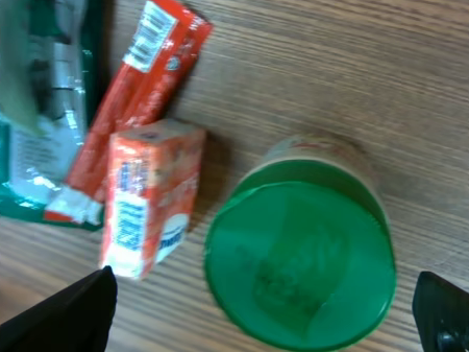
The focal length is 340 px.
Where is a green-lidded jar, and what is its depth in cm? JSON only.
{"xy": [301, 262], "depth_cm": 10.9}
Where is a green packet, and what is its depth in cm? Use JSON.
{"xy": [0, 164], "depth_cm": 22.0}
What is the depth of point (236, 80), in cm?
18.4
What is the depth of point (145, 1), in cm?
18.3
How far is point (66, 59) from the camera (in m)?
0.183
